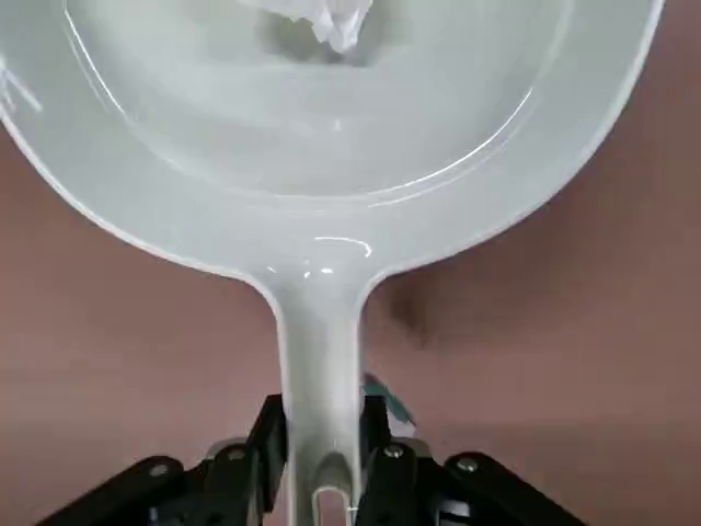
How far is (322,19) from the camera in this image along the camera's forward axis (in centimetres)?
17.7

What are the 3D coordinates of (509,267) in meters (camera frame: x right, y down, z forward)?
(0.096, 0.002, 0.259)

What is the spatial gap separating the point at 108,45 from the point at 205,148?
0.056 meters

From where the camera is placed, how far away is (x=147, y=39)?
0.178m

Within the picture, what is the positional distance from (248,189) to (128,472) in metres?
0.120

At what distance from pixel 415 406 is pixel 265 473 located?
0.178m

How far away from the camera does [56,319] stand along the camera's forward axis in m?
0.290

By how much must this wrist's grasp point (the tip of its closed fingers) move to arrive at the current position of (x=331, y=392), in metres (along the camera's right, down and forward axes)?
(0.001, -0.010, -0.009)

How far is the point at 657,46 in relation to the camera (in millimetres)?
231

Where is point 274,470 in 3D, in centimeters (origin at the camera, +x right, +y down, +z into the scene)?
(-2.3, 6.2, 12.7)

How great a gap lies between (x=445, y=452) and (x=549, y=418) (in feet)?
0.233

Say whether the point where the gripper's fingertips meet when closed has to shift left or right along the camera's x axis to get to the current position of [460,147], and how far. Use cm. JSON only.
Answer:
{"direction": "right", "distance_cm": 5.5}

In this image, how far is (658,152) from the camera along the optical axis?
241mm

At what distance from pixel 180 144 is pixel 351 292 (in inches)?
4.14

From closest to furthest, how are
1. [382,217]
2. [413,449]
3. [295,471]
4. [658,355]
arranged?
[413,449] < [295,471] < [382,217] < [658,355]

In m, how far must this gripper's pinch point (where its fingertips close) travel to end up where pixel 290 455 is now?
0.020

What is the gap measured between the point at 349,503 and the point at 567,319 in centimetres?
18.7

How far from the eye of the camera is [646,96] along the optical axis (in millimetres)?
236

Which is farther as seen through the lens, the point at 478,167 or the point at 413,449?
the point at 478,167

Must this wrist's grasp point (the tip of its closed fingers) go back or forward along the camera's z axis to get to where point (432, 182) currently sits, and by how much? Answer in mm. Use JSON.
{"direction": "forward", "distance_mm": 28}

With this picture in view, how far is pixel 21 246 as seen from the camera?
283mm

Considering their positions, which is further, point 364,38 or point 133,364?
point 133,364

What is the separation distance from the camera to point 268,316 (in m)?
0.275

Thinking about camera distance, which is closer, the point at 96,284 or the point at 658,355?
the point at 658,355

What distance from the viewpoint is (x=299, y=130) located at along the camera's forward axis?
0.188m

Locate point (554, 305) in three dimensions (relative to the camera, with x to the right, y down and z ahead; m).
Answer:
(0.125, 0.025, 0.260)

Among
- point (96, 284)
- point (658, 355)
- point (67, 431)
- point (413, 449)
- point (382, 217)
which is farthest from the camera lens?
point (67, 431)
